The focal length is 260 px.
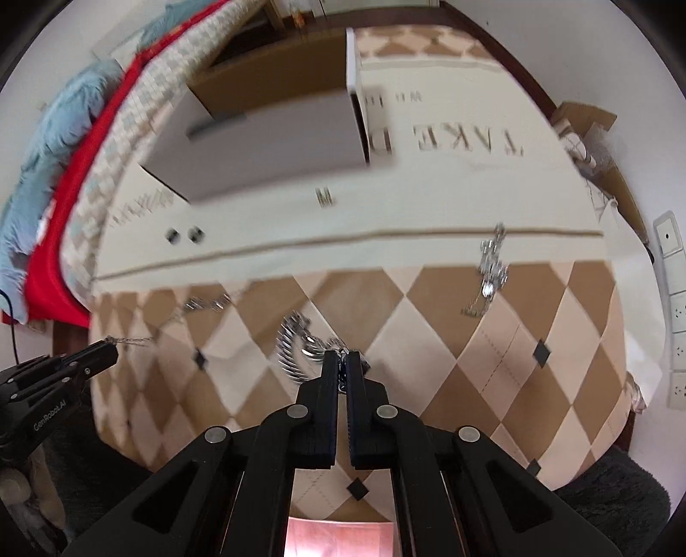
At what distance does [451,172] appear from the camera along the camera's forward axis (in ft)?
0.554

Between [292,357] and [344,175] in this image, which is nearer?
[292,357]

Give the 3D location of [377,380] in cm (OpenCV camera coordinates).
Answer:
(2.1, 5.3, 15.1)

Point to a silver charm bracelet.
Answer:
(491,274)

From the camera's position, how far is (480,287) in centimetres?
14.9

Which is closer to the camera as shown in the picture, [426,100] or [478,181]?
[478,181]

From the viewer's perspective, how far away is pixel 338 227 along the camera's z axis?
6.97 inches

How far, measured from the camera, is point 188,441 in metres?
0.166

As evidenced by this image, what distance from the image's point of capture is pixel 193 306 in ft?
0.624

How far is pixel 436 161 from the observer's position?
0.173 meters

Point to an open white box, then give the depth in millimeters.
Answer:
(279,142), 158 millimeters

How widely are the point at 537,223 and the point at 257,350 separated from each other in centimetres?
21.9

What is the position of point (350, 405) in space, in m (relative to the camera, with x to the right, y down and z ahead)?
(0.003, 0.040, 0.086)

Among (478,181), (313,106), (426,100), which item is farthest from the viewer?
(426,100)

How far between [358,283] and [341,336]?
0.113 feet

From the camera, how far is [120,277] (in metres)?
0.225

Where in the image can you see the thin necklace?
(206, 303)

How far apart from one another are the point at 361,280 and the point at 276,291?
5.8cm

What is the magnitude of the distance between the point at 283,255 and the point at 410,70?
0.245 meters

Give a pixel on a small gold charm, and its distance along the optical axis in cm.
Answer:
[324,197], 18.5 cm

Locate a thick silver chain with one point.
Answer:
(289, 343)

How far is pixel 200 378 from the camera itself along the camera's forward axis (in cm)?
17.5
